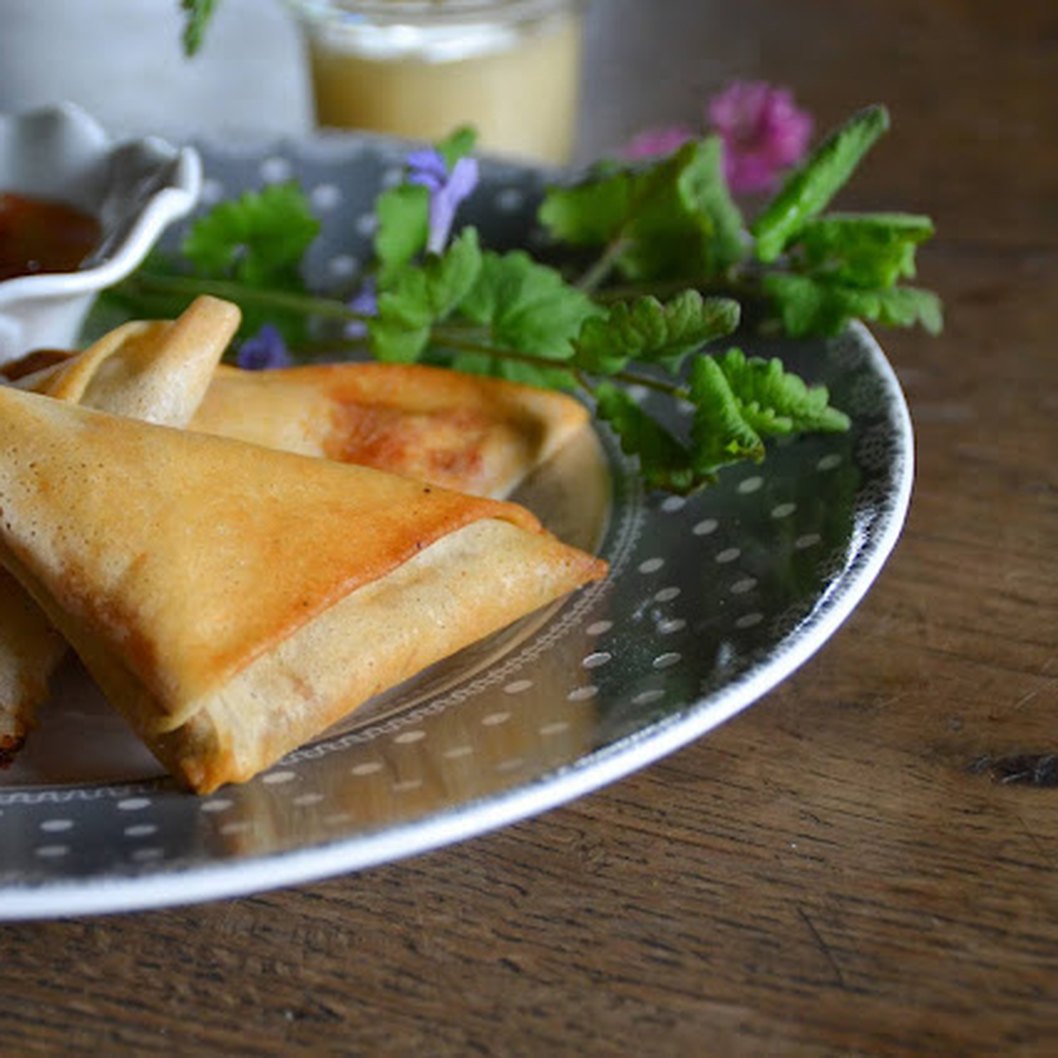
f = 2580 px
lens-to-herb sprig at [597, 294] distance	0.43 metres
lens-to-green leaf at [654, 214] distance	0.43 metres
lens-to-triangular pastry at [217, 562] distance	0.34 metres
width of the herb sprig at [597, 294]	0.05 metres
the herb sprig at [597, 294] long side	0.13 metres
max dimension of the green leaf at [654, 214]	0.03 metres
